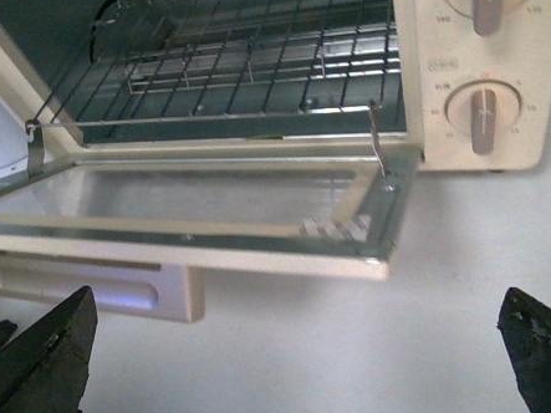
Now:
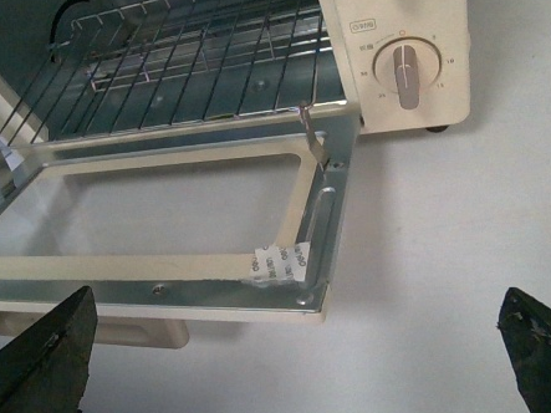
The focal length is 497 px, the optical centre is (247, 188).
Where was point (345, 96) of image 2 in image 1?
[406, 130]
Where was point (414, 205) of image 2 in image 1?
[471, 250]
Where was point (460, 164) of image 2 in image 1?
[521, 210]
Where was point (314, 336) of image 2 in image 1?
[361, 384]
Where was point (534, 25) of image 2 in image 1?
out of view
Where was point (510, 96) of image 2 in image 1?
out of view
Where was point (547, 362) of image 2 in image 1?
on the gripper
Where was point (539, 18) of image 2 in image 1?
out of view
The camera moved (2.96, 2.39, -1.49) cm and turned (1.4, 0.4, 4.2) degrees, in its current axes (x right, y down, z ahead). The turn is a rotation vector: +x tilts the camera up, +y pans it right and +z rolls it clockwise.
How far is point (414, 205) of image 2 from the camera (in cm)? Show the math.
Match in image 1: (471, 250)
Lens distortion: small
Corrected for the turn = (471, 250) rotated by (-1.4, -0.4, -4.2) degrees = (472, 246)
Disparity in x = 472 - 414 = 58 px
Pixels from centre = 472 - 247 = 225 px
Depth = (focal length × move right - pixels from centre × move ahead) / disparity = (497 × 2.96 - 225 × (-1.49)) / 58 = (1471.12 - (-335.25)) / 58 = 1806.37 / 58 = 31.1 cm
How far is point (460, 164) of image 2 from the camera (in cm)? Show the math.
Match in image 1: (521, 210)
Lens distortion: small
Corrected for the turn = (521, 210) rotated by (-1.4, -0.4, -4.2) degrees = (518, 202)
Disparity in x = 518 - 460 = 58 px
Pixels from centre = 518 - 247 = 271 px
Depth = (focal length × move right - pixels from centre × move ahead) / disparity = (497 × 2.96 - 271 × (-1.49)) / 58 = (1471.12 - (-403.79)) / 58 = 1874.91 / 58 = 32.3 cm
